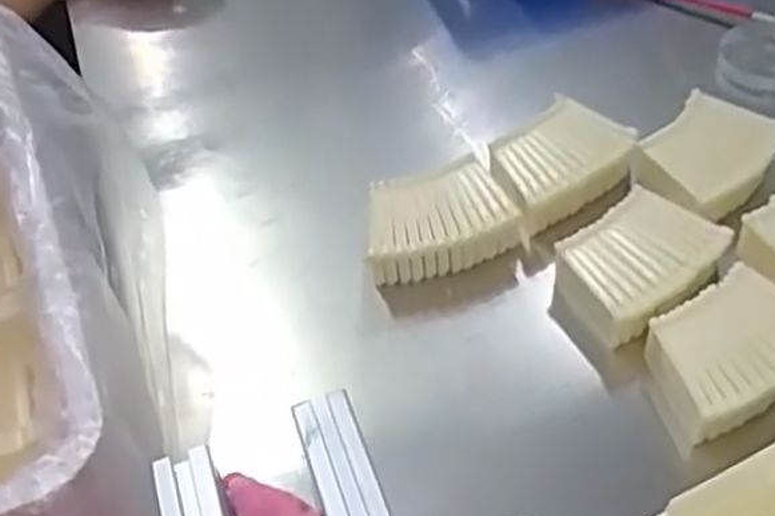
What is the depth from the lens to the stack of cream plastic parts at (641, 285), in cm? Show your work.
Edge pixels: (589, 358), (727, 226)
Real span parallel to the image plane ≈ 13.7 cm
Span in the image = sqrt((727 - 589)^2 + (358 - 226)^2) = 191 px
Focal length ≈ 940 px
Distance from the camera = focal length * real span / span in the image = 940 * 13.7 / 191 = 67.4 cm
